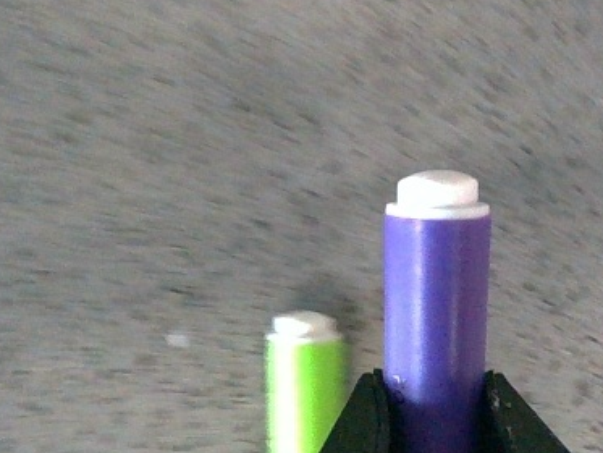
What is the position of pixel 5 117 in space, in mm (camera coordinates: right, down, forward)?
(-74, -27, 171)

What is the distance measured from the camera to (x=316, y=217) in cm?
15.6

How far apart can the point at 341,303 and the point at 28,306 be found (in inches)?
3.09

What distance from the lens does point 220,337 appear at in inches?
6.20

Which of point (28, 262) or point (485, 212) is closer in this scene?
point (485, 212)

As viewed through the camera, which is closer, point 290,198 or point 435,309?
point 435,309

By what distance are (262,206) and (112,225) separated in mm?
38

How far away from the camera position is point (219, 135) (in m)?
0.16

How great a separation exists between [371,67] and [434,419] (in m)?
0.10

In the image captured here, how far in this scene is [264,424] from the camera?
0.15 meters

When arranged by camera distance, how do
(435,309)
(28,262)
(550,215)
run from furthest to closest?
(28,262)
(550,215)
(435,309)

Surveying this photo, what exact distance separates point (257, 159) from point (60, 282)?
5.8 centimetres

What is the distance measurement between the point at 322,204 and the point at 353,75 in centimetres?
3.2

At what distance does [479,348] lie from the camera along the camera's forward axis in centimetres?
8.7

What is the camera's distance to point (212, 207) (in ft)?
0.53

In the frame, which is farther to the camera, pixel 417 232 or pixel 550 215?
pixel 550 215

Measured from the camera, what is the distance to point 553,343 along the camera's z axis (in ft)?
0.47

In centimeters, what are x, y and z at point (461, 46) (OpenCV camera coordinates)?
(3.8, -4.3, 15.3)

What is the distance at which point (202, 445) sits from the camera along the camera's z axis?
0.16m

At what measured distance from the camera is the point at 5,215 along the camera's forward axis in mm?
169

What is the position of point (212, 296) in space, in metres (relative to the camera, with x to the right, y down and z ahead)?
(-0.021, 0.017, 0.159)

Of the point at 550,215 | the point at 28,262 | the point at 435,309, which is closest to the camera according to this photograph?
the point at 435,309

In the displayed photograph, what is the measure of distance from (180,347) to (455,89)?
0.09 metres
